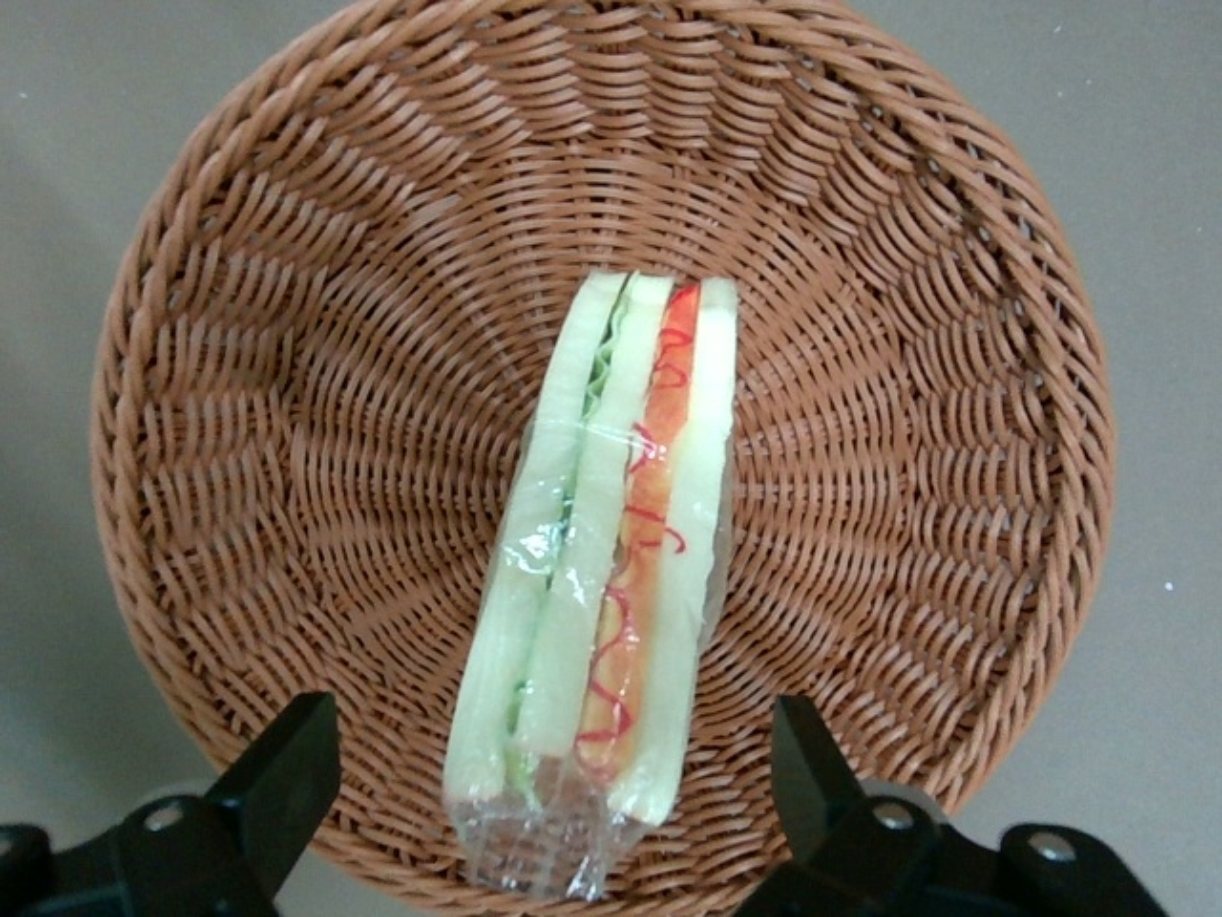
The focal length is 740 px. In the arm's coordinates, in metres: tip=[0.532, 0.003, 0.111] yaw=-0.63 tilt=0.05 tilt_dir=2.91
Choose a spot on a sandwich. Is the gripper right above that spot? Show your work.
Sandwich: pixel (602, 574)
Going straight down, the gripper lands at: (561, 705)
Error right in the image ≈ 0.009 m
Error up in the image ≈ 0.028 m
Image right, in the arm's axes = (cos(yaw), sin(yaw)) = (cos(-0.63), sin(-0.63)) = (0.808, -0.589)
Image up, in the arm's axes = (-sin(yaw), cos(yaw)) = (0.589, 0.808)
Move = error right · image right + error up · image up = 0.009 · (0.808, -0.589) + 0.028 · (0.589, 0.808) = (0.024, 0.017) m
Target = tip + move = (0.532, 0.003) + (0.024, 0.017) = (0.556, 0.020) m
Distance to move = √(0.024² + 0.017²) = 0.029 m
Lined up (within 0.02 m)? 0.029 ≥ 0.02, so no
